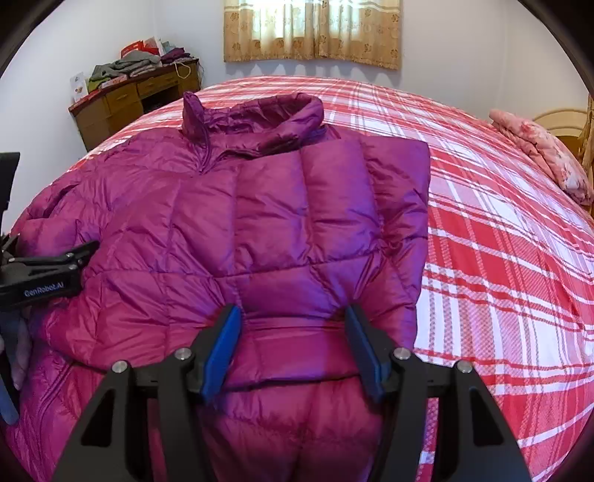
Estimate how far from the lens the jacket at 281,207 is. Measure in mm. Number only.
127

Estimate how far from the lens the desk at 123,99 is. Measure in mm. Number only.
998

Estimate how far from the lens the spot at 244,368 is. Measure in mm. Number only.
91

Estimate how far from the lens the spot at 297,428 is. Measure in mm. Number only.
76

Estimate how far from the lens the spot at 131,234 is. Measure in mm. Number only.
124

Estimate how far from the lens the spot at 482,211 is. Measure in mm. Number only.
178

how far the jacket at 281,207 from the spot at 261,199
Measure in mm. Number only.
14

